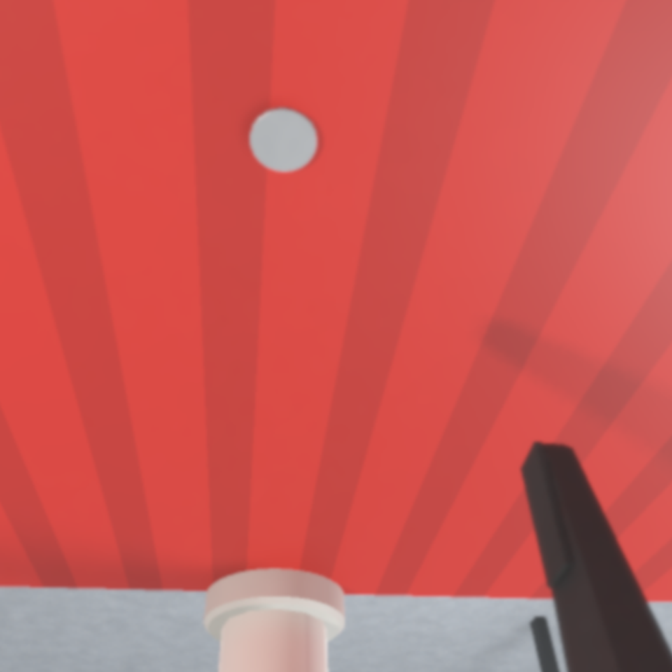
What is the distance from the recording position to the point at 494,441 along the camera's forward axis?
293mm

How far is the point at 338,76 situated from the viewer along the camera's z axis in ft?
0.569

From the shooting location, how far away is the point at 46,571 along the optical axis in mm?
372

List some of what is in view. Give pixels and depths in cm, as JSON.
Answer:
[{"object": "coin", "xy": [284, 139], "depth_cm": 18.3}]

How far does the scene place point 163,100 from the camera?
176mm

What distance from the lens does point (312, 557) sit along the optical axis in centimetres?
37.1

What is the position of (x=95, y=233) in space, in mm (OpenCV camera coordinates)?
(-76, -32, 204)

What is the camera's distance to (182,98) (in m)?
0.176

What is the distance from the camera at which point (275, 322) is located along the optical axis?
235 mm

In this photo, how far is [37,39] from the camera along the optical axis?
16.3 cm

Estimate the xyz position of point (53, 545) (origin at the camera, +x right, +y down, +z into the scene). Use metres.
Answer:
(-0.158, 0.117, 0.349)
